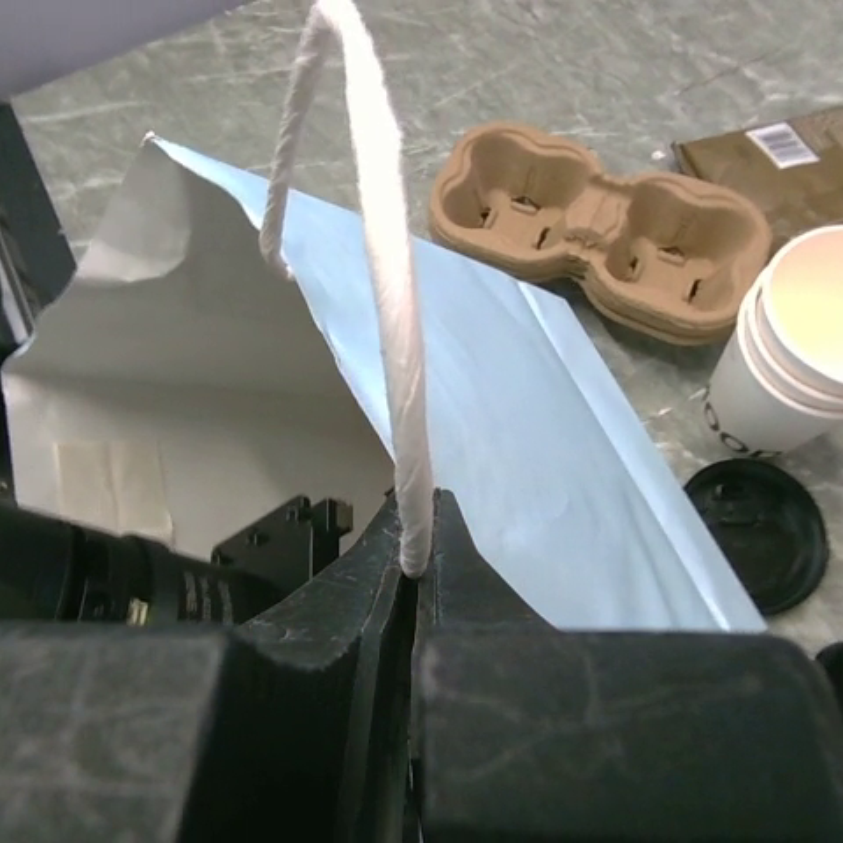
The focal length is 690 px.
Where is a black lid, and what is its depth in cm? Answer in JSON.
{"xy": [761, 517], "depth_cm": 41.5}
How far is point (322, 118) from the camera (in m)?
0.560
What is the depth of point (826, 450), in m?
0.442
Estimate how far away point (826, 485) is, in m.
0.434
